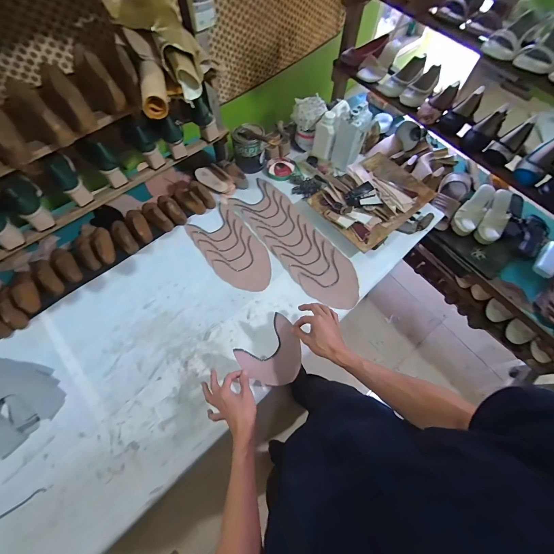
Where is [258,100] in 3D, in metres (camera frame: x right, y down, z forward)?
(-0.102, -0.975, 1.501)

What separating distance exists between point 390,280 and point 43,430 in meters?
1.61

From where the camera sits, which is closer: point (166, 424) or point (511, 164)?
point (166, 424)

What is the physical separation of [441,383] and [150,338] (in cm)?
145.2

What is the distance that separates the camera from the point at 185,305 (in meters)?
0.79

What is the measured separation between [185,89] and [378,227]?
63.6cm

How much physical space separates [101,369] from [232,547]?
53.7 cm

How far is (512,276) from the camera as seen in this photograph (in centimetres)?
101.2

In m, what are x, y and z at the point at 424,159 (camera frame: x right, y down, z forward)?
(0.615, -0.489, 1.130)

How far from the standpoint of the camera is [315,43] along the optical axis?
1.37 meters

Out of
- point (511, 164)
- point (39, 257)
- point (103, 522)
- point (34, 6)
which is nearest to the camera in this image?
point (103, 522)

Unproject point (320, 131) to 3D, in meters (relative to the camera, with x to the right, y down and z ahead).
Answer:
(0.148, -0.494, 0.920)

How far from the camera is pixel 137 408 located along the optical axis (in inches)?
26.56

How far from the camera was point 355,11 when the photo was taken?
1.01 metres

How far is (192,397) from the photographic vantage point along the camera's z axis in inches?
26.56

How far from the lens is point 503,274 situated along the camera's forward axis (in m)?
1.03

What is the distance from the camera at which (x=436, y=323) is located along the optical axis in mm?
1584

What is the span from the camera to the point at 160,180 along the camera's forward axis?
119.0 cm

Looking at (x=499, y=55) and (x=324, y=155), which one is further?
(x=324, y=155)

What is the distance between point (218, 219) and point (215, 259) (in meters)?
0.15

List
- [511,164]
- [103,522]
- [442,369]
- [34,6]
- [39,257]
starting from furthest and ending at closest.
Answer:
1. [442,369]
2. [39,257]
3. [511,164]
4. [34,6]
5. [103,522]

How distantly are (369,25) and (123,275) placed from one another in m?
1.83
